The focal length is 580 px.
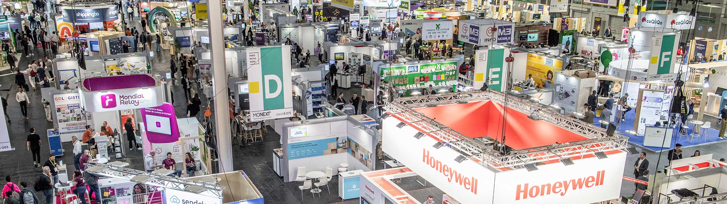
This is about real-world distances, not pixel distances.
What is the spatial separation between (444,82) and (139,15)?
81.1 feet

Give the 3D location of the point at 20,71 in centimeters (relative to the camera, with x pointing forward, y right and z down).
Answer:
(1888, -1112, -97)

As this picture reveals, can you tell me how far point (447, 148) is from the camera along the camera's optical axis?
7.05 meters

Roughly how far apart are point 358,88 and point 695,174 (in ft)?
41.0

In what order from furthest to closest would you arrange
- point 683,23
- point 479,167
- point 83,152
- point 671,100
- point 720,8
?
1. point 720,8
2. point 683,23
3. point 671,100
4. point 83,152
5. point 479,167

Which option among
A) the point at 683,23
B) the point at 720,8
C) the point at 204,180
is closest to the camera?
the point at 204,180

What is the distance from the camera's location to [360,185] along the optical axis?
1040cm

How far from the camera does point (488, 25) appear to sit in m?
18.9

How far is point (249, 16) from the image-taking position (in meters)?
33.8

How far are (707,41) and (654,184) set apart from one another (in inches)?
457

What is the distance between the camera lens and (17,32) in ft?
84.8

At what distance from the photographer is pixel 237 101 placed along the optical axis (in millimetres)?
16141

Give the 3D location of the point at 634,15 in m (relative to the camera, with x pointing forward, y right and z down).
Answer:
(25.66, 11.97, -3.81)

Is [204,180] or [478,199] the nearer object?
[478,199]

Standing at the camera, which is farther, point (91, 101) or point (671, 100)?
point (671, 100)

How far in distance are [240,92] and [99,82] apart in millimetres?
4113

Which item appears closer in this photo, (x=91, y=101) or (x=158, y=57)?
(x=91, y=101)

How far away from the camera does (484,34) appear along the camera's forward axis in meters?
19.1

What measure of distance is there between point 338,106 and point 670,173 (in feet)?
29.8

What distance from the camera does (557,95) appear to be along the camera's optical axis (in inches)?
717

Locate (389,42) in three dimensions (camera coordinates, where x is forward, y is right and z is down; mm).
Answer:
(20062, 896, -2062)

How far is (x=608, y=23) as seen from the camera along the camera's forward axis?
102 ft

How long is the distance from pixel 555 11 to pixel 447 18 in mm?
5771
